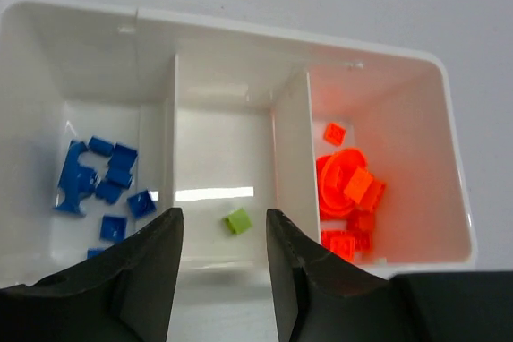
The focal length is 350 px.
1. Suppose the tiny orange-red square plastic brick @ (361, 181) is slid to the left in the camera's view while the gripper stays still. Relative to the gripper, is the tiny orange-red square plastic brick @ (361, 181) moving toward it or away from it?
Toward it
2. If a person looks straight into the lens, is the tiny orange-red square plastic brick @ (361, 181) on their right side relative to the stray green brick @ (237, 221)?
No
